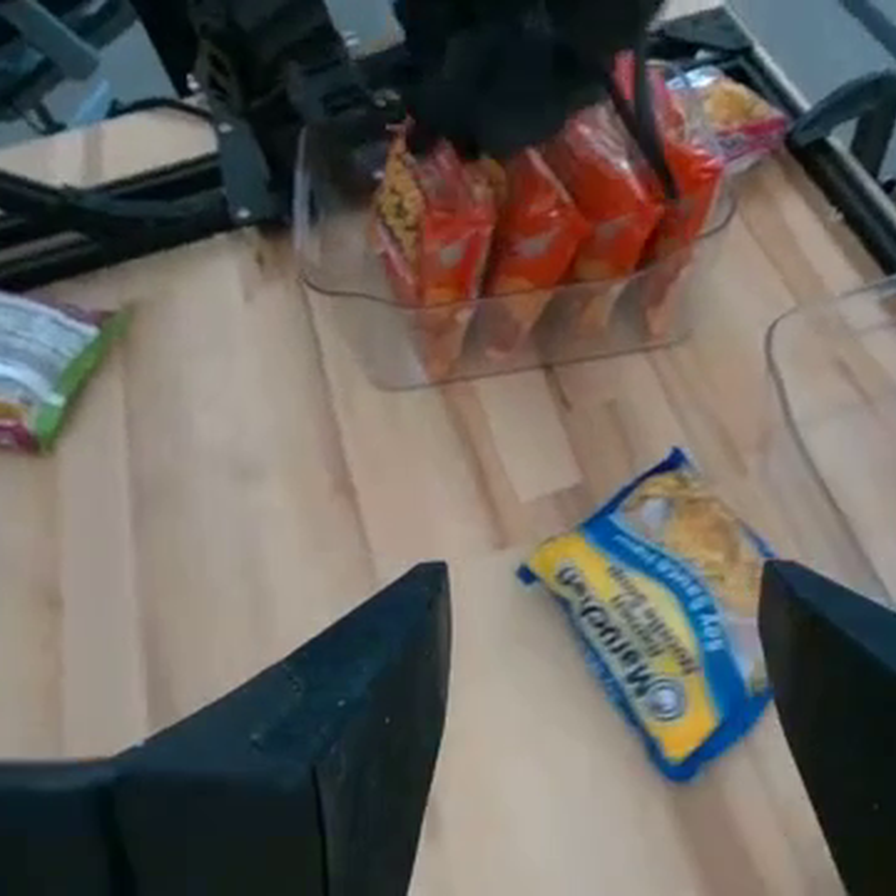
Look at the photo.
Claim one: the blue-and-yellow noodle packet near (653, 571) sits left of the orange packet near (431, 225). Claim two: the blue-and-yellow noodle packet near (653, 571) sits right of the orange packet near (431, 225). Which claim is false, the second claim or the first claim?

the first claim

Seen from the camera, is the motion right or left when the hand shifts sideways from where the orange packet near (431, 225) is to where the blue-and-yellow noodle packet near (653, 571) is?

right

